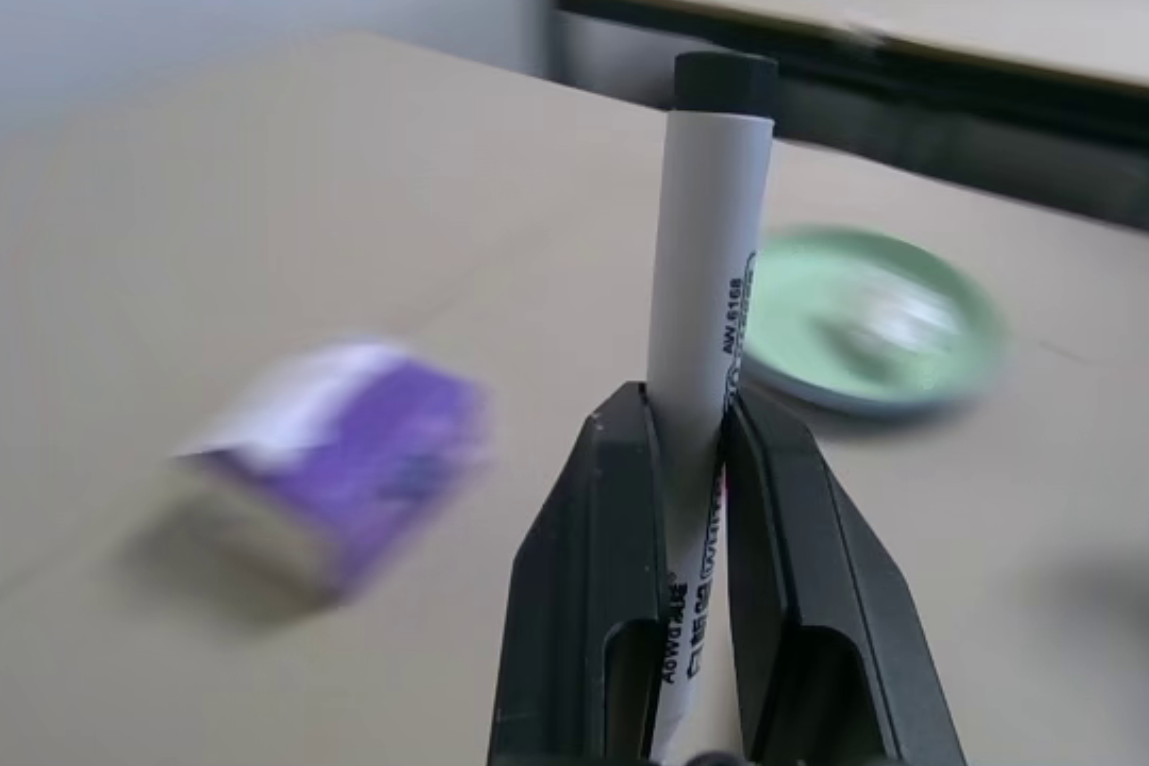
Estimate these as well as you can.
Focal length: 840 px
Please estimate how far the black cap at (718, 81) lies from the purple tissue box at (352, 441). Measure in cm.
35.5 cm
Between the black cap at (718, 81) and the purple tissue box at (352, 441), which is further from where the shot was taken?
It would be the purple tissue box.
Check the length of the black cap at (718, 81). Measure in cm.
around 1.3 cm
